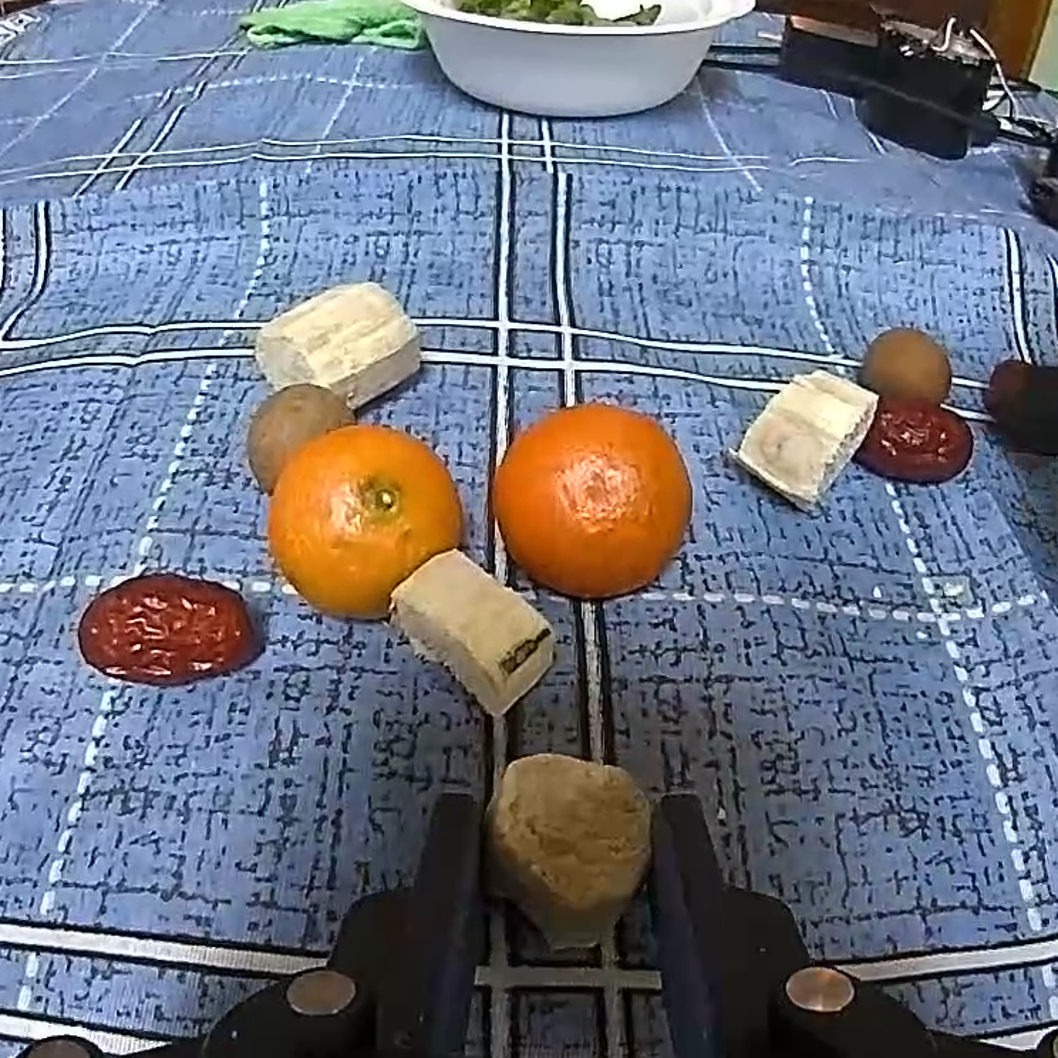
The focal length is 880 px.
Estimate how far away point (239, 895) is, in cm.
11.9
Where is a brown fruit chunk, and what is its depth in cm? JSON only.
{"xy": [300, 411], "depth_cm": 15.8}
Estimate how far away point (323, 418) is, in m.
0.159
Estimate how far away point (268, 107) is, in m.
0.313
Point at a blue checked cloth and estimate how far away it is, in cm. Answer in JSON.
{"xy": [1051, 738], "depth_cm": 14.4}
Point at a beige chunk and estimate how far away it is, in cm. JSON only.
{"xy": [569, 828], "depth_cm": 11.2}
